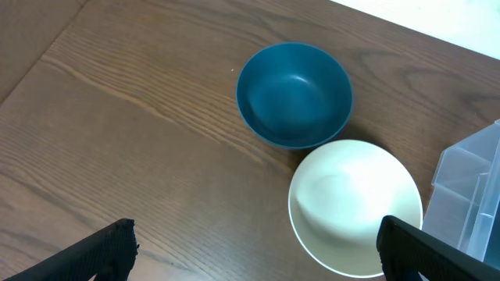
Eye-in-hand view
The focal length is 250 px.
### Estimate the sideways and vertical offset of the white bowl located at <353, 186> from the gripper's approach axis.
right: 15.4 cm; down: 16.0 cm

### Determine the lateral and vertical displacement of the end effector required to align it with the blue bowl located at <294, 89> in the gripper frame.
right: 7.1 cm; down: 3.9 cm

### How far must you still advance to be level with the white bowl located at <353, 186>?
24.5 cm

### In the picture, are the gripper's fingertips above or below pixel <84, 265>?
above

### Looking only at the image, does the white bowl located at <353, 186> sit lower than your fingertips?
no

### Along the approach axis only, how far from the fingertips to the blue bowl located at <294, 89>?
35.8 cm

